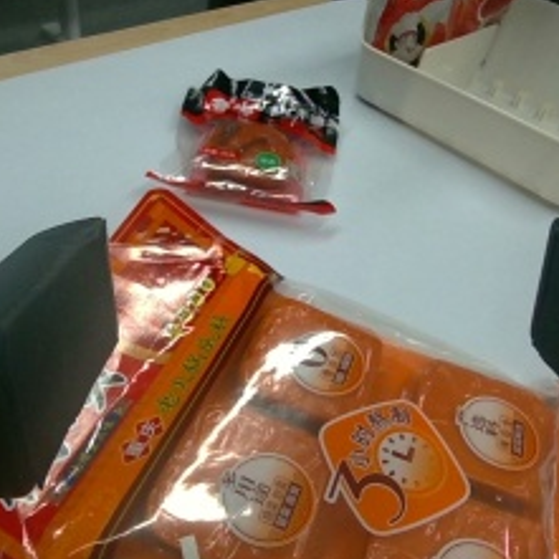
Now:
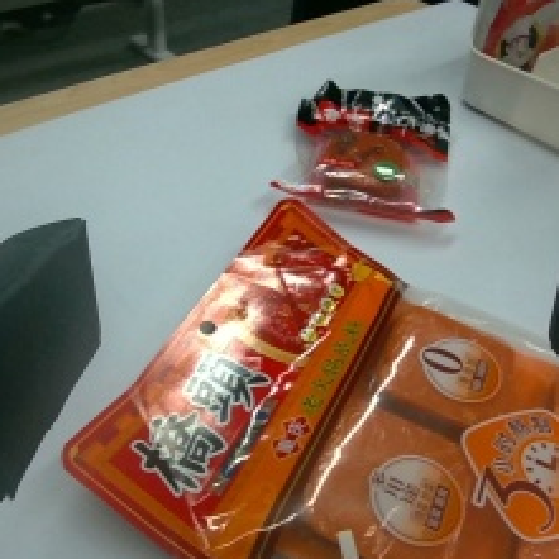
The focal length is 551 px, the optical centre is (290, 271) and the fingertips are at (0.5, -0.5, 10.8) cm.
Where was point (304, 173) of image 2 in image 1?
[183, 163]
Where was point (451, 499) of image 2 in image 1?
[303, 496]
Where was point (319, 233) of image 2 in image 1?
[192, 225]
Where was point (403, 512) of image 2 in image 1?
[251, 512]
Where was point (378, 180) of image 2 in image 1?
[259, 172]
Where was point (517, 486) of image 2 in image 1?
[371, 479]
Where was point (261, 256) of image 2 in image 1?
[128, 249]
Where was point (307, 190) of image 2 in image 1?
[185, 181]
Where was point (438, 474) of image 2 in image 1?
[292, 471]
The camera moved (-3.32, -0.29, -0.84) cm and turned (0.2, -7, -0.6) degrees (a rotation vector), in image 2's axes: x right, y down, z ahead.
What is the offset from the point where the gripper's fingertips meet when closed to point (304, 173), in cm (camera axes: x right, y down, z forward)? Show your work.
Match in image 1: (183, 163)
Lens distortion: small
With the camera's turn undone = (183, 163) rotated by (-0.2, 7, 0.6) degrees = (253, 166)
Disparity in x = 253 - 304 = -51 px
Pixels from centre = 253 - 290 = -37 px
Depth = (focal length * move right - pixels from centre * move ahead) / disparity = (551 * (-3.32) - (-37) * (-0.84)) / (-51) = (-1829.32 - 31.08) / (-51) = -1860.4 / (-51) = 36.5 cm
Right of the camera = (x - centre x) * depth / focal length = (304 - 290) * 36.5 / 551 = 0.9 cm
Down from the camera = (y - centre y) * depth / focal length = (173 - 271) * 36.5 / 551 = -6.5 cm
From the fingertips = (right, down, depth) - fingertips = (0.9, -6.5, 36.5) - (0.5, -0.5, 10.8) = (0.4, -6.0, 25.7) cm
Between the fingers? no
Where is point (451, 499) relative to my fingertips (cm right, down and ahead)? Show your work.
Match in image 1: (303, 496)
Lens distortion: small
With the camera's turn undone = (303, 496) rotated by (-0.2, 7, 0.6) degrees = (369, 501)
Disparity in x = 369 - 451 = -82 px
Pixels from centre = 369 - 290 = 79 px
Depth = (focal length * move right - pixels from centre * move ahead) / disparity = (551 * (-3.32) - 79 * (-0.84)) / (-82) = (-1829.32 - (-66.36)) / (-82) = -1762.96 / (-82) = 21.5 cm
Right of the camera = (x - centre x) * depth / focal length = (451 - 290) * 21.5 / 551 = 6.3 cm
Down from the camera = (y - centre y) * depth / focal length = (499 - 271) * 21.5 / 551 = 8.9 cm
From the fingertips = (right, down, depth) - fingertips = (6.3, 8.9, 21.5) - (0.5, -0.5, 10.8) = (5.8, 9.4, 10.7) cm
Between the fingers? no
